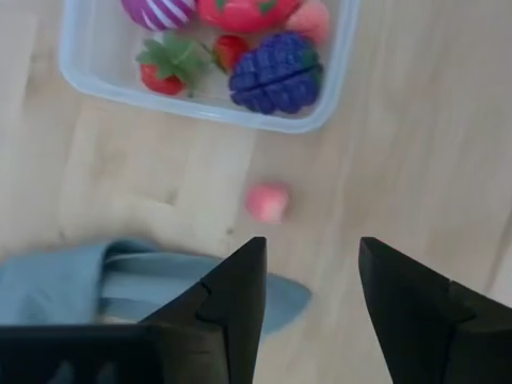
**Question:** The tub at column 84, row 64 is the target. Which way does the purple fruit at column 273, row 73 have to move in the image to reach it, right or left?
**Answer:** Left

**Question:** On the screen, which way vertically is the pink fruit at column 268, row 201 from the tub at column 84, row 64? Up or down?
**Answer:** Down

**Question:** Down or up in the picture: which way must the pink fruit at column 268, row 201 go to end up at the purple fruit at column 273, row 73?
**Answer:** Up

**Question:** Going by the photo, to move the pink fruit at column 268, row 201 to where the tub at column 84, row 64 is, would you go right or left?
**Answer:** Left

